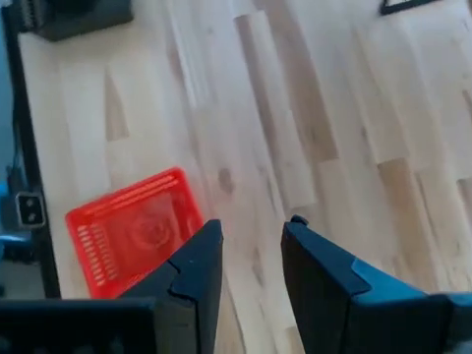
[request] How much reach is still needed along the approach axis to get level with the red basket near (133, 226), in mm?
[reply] Approximately 278 mm
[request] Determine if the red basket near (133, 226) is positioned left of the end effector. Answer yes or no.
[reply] Yes
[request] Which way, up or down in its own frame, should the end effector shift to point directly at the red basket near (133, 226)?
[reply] Down
